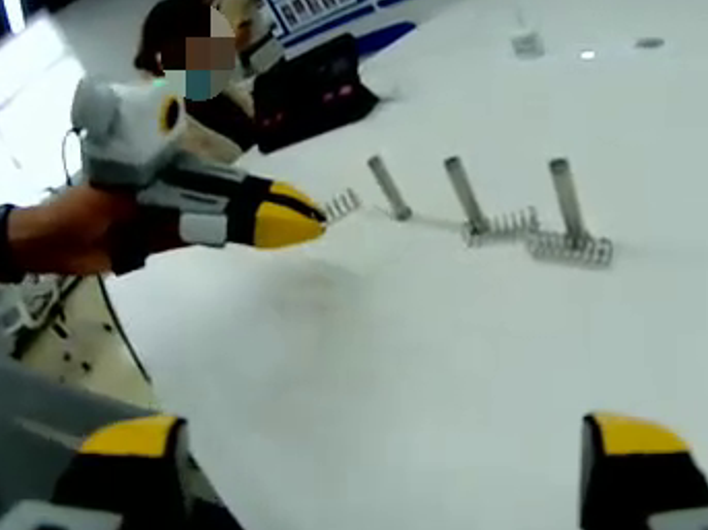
What's the depth to the spot at (29, 283) (m)?
about 2.153 m
In this photo, does the spot at (85, 376) lie less than 1 m from the point the shot was taken from?
no
the depth at the spot at (376, 265) (m)?
about 0.330 m
What is the distance between the camera and the spot at (395, 271) (m)?
about 0.313 m
Tell me the distance between the camera and the spot at (440, 297). Report lengths in m.
about 0.268 m
What distance separates the spot at (440, 297) from the spot at (85, 376) (m)?
about 2.725 m
What is the depth value of the spot at (151, 141) (m)?
about 0.253 m
Distance from camera to the spot at (60, 411): does it exceed 0.1 m?
yes
